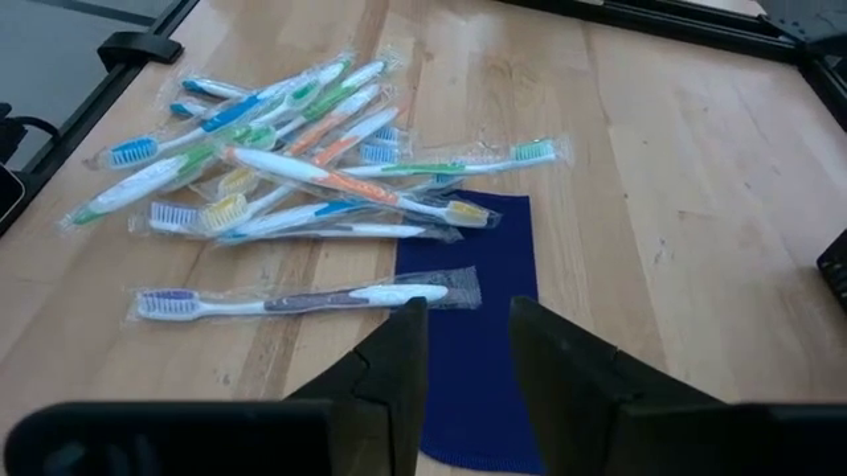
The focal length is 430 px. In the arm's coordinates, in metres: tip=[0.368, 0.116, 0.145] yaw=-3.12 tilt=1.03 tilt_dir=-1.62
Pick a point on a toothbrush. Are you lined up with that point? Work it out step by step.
Toothbrush: at (163, 304)
Going straight down, the gripper lands at: (412, 447)
Error right in the picture ≈ -0.143 m
Error up in the picture ≈ 0.065 m
Picture right, in the arm's axes = (cos(yaw), sin(yaw)) = (cos(-3.12), sin(-3.12)) = (-1.000, -0.022)
Picture up, in the arm's axes = (-sin(yaw), cos(yaw)) = (0.022, -1.000)
Move = error right * picture right + error up * picture up = -0.143 * (-1.000, -0.022) + 0.065 * (0.022, -1.000) = (0.144, -0.062) m
Target = tip + move = (0.368, 0.116) + (0.144, -0.062) = (0.512, 0.054) m
Distance to move = sqrt(0.144^2 + (-0.062)^2) = 0.157 m
Lined up (within 0.02 m)? 0.157 >= 0.02, so no
